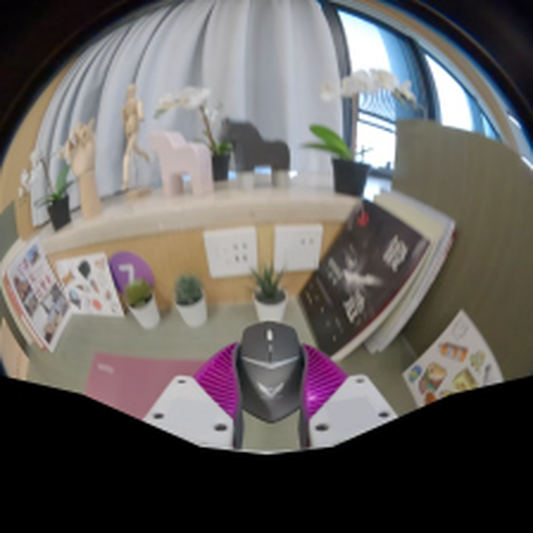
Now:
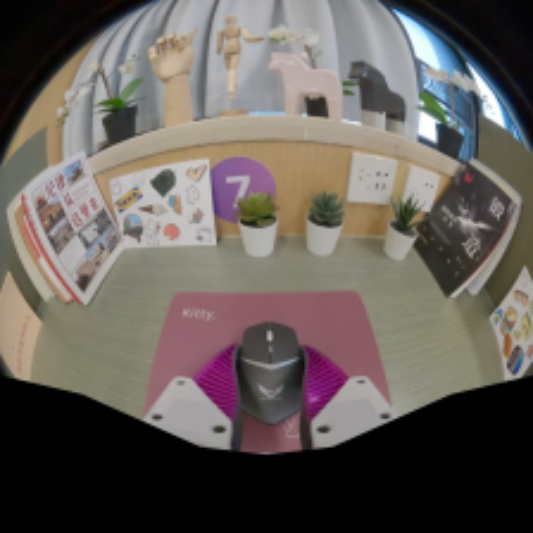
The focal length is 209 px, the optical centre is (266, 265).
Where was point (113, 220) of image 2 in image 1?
[62, 291]
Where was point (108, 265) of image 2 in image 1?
[63, 325]
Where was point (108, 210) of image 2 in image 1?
[58, 284]
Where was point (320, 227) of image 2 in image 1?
[182, 307]
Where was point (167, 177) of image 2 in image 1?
[85, 265]
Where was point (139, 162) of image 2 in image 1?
[69, 252]
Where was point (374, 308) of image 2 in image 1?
hidden
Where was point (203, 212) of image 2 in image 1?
[111, 293]
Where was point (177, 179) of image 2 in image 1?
[91, 267]
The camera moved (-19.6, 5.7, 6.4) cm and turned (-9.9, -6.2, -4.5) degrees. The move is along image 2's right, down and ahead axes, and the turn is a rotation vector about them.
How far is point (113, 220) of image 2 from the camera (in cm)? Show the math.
In image 1: (62, 291)
Lens distortion: too large to triangulate
Depth by eye ~ 33.3 cm
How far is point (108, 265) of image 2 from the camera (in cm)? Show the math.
In image 1: (63, 325)
Lens distortion: too large to triangulate
Depth by eye ~ 31.5 cm
